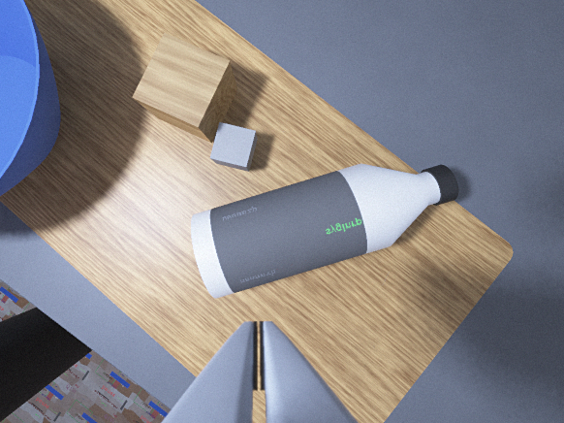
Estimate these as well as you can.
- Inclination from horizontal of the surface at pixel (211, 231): 30°
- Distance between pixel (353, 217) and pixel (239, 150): 106 mm
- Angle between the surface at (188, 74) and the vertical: 90°
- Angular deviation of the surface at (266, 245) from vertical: 84°
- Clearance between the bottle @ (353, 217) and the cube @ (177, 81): 61 mm
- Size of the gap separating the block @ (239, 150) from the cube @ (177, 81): 6 mm
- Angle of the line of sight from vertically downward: 2°
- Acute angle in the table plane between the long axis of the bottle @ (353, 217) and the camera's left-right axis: 17°
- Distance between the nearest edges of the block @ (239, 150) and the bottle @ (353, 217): 25 mm
